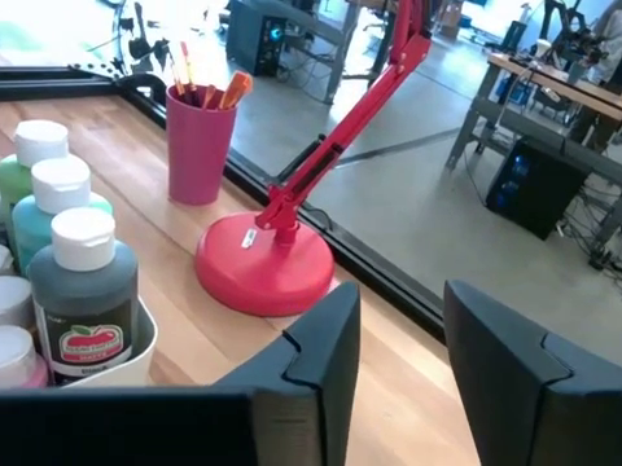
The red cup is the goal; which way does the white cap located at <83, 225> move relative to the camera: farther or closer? farther
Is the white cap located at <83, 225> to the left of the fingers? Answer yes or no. Yes.
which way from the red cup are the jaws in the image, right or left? right
